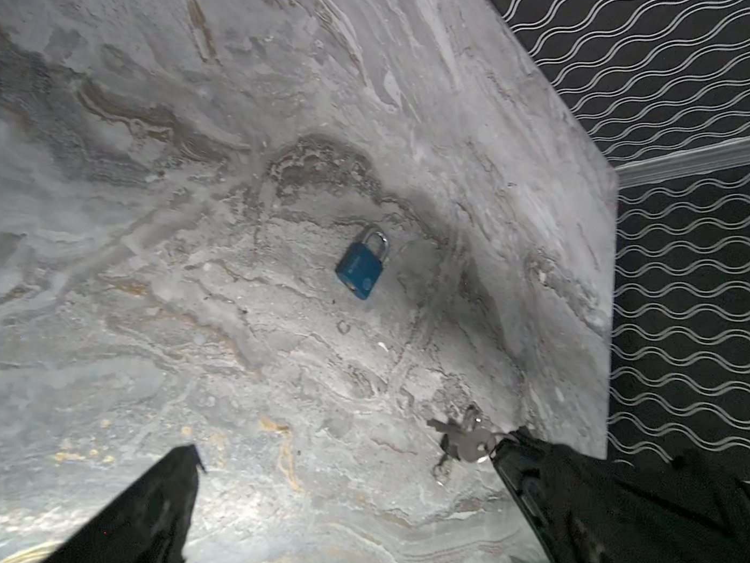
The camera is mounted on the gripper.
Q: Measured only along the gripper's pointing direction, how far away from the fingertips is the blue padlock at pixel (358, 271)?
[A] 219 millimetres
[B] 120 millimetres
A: A
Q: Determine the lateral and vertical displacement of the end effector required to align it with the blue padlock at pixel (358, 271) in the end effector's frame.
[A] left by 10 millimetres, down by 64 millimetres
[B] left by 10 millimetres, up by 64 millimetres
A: A
